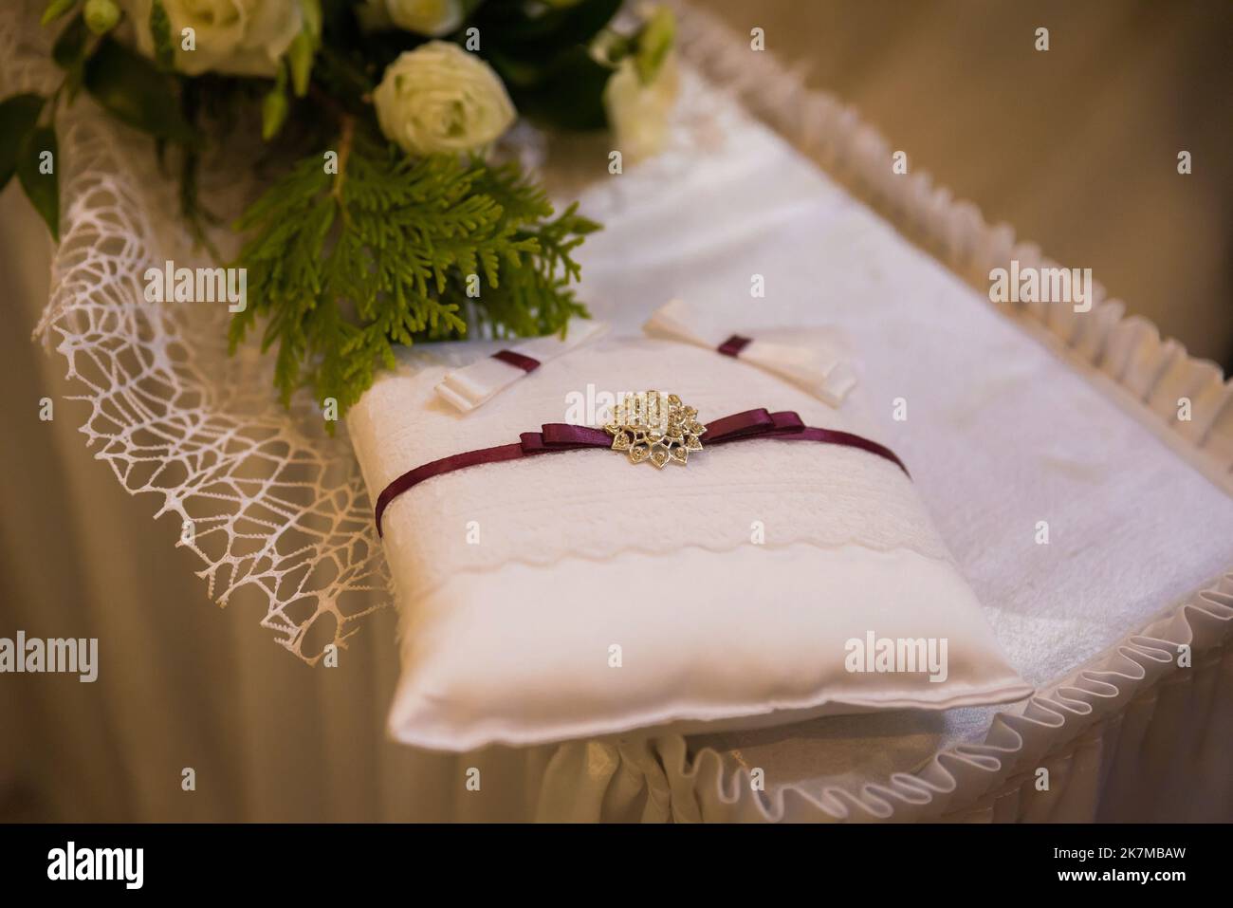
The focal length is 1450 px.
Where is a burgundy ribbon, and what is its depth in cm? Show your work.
Position in the image: (600, 439)
Edge pixels: (378, 495), (886, 447)
Size in the image = sqrt((886 - 378)^2 + (495 - 447)^2) = 510 px
Physical size: about 16.1 cm
Distance = focal length * physical size / size in the image = 1450 * 16.1 / 510 = 45.8 cm
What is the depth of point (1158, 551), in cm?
50.4
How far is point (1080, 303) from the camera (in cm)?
60.5
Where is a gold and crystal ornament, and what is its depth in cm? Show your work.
Position in the image: (654, 428)
Edge pixels: (604, 426), (699, 436)
Size in the image = sqrt((699 - 604)^2 + (436 - 426)^2) = 96 px
Physical size: about 3.1 cm
Distance = focal length * physical size / size in the image = 1450 * 3.1 / 96 = 46.8 cm
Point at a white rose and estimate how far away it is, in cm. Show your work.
Position in the image: (442, 100)
Edge pixels: (373, 93), (516, 111)
Size in the image = sqrt((516 - 373)^2 + (111 - 93)^2) = 144 px
Physical size: about 5.5 cm
Distance = focal length * physical size / size in the image = 1450 * 5.5 / 144 = 55.4 cm
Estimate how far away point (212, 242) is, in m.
0.614
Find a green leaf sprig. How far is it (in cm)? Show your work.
Position in the image: (399, 264)
Edge pixels: (248, 290), (596, 227)
Size in the image = sqrt((596 - 248)^2 + (290 - 227)^2) = 354 px
Physical size: about 12.6 cm
Distance = focal length * physical size / size in the image = 1450 * 12.6 / 354 = 51.6 cm
